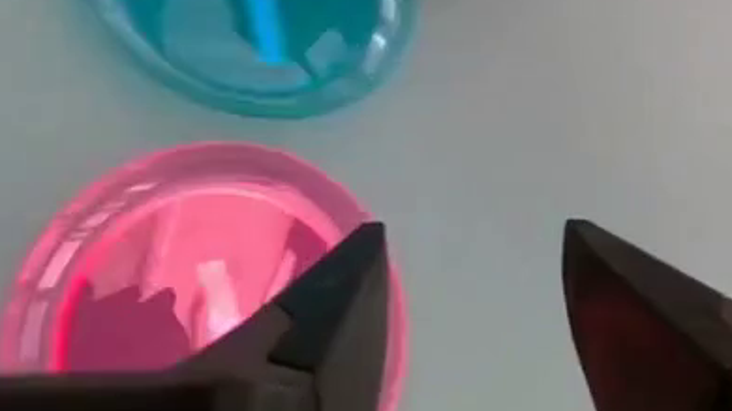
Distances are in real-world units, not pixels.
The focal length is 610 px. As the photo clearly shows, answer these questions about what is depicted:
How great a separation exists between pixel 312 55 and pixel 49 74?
114mm

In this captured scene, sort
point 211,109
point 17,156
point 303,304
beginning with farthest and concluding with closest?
point 211,109, point 17,156, point 303,304

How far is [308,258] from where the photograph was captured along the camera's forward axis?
284 mm

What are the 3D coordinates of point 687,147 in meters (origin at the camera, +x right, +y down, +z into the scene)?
(0.239, -0.043, 0.432)

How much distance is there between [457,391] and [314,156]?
137 mm

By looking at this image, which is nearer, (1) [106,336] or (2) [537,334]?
(1) [106,336]

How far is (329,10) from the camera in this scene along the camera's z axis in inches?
12.09

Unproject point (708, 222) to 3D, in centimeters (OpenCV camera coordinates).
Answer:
(25.2, 1.3, 43.1)

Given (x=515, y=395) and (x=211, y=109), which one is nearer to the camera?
(x=211, y=109)

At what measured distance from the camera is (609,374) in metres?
0.09

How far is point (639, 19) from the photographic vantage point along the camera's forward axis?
42.8 cm

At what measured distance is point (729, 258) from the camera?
1.431ft

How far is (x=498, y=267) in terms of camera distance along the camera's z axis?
334 millimetres

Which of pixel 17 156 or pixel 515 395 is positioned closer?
pixel 17 156

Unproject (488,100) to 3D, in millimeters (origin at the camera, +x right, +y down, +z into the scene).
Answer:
(72, -61, 348)

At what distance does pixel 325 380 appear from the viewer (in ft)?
0.20

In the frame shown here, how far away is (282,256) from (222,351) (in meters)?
0.21

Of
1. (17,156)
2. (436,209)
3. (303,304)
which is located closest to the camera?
(303,304)

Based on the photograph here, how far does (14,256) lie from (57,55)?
0.262 ft

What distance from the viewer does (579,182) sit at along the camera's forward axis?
1.225 feet

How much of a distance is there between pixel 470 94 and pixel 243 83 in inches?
5.19

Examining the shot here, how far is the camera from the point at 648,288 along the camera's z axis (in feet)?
0.25
